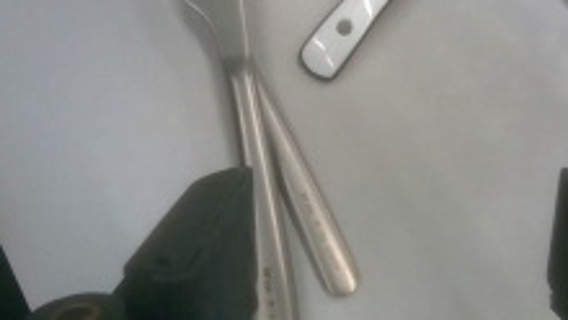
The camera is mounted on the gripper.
How far does the camera sit from pixel (287, 223)?
Answer:
Approximately 198 millimetres
What's the spatial distance between pixel (143, 318) and pixel (151, 169)?
Answer:
Approximately 136 millimetres
So how far away from us is pixel (466, 223) in this picture?
Answer:
Approximately 202 millimetres
how far is pixel (466, 223) from pixel (287, 223) in real life
Answer:
Approximately 66 millimetres
Pixel (398, 308) further away than pixel (143, 318)? (yes/no)
Answer:
Yes
Tell me the distance from the viewpoint to pixel (512, 27).
Answer:
Approximately 226 millimetres
If I drew a straight line from pixel (398, 308) to pixel (339, 150), how long would it be?
Answer:
Approximately 61 millimetres
